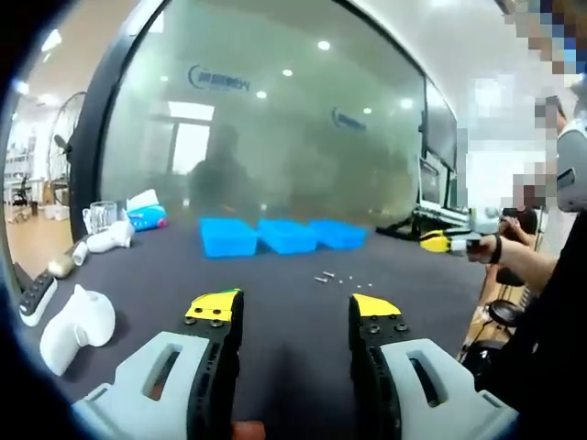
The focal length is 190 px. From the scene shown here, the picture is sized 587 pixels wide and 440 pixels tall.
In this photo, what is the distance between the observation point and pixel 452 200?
1.061 metres

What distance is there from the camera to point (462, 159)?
36.82 inches

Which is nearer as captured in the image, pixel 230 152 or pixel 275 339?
pixel 275 339

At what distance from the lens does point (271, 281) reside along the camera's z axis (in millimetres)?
341

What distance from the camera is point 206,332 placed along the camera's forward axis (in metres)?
0.062

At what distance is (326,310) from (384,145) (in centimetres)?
105.2

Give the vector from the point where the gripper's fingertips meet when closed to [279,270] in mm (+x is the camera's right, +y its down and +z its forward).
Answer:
(-40, 65, 272)

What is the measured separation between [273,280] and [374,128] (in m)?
0.992

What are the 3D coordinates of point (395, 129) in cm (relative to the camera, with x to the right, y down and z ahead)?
(62.3, -55.9, 106.2)

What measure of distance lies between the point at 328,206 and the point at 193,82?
776 millimetres

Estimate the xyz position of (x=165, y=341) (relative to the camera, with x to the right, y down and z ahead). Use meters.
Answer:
(-0.052, 0.048, 0.050)

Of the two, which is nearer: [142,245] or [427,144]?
[142,245]

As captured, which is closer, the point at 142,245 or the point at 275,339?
the point at 275,339

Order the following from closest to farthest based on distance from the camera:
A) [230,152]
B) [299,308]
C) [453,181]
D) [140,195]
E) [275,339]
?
[275,339]
[299,308]
[140,195]
[230,152]
[453,181]

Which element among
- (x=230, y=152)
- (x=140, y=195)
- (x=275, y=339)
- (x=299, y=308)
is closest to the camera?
(x=275, y=339)

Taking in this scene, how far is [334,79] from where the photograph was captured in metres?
0.792

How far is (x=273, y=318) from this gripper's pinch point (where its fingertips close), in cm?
13.9

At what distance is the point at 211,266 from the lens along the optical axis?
37.0cm

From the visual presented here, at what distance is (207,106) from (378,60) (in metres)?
1.128

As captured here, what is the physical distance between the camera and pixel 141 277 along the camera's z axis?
253 mm

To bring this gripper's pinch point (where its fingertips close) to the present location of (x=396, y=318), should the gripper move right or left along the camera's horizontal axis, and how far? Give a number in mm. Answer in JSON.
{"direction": "right", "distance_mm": 49}

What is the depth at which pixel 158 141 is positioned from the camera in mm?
494

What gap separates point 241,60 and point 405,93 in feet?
3.901

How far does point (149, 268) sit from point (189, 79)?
0.647 meters

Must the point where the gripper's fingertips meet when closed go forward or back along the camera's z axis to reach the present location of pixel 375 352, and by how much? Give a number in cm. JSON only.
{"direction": "back", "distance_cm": 6.8}

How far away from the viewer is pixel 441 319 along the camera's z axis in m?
0.208

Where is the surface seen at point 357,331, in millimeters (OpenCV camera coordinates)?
(27, 53, 75)
